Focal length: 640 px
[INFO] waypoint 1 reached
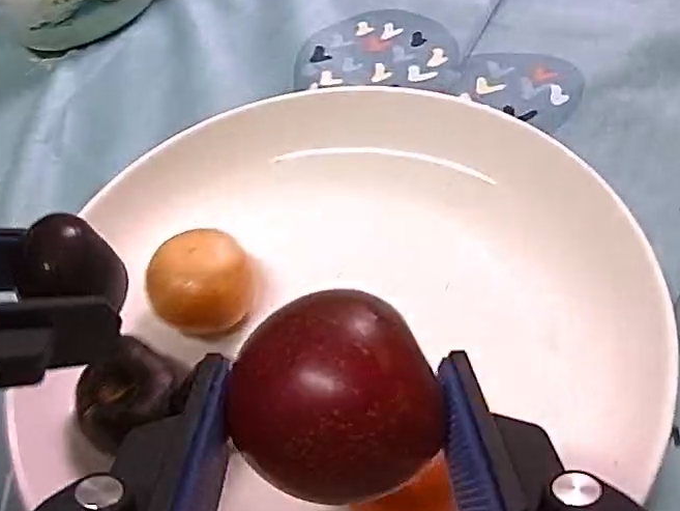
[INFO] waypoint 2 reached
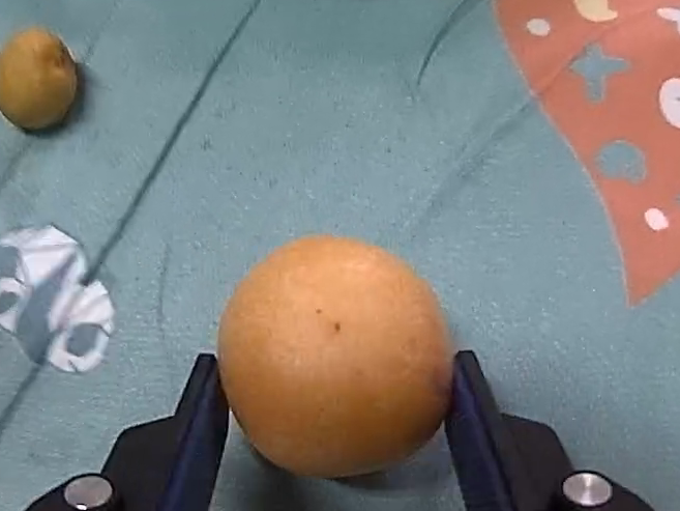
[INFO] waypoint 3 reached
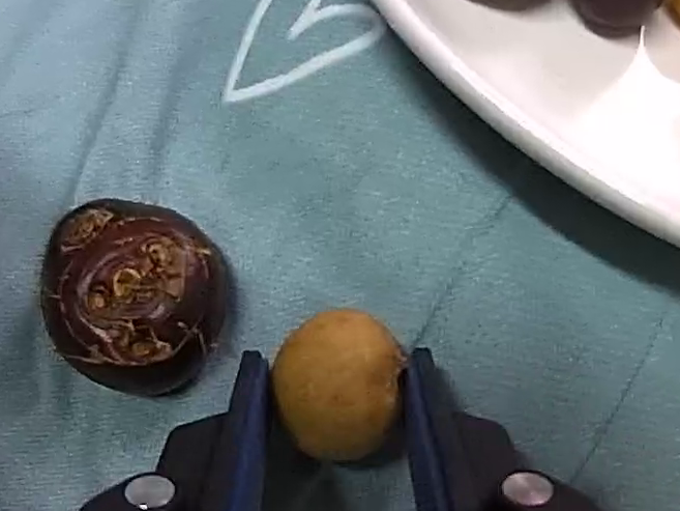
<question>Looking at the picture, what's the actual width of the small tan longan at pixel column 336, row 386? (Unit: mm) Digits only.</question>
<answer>24</answer>
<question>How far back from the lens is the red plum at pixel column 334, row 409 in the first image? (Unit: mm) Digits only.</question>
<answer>99</answer>
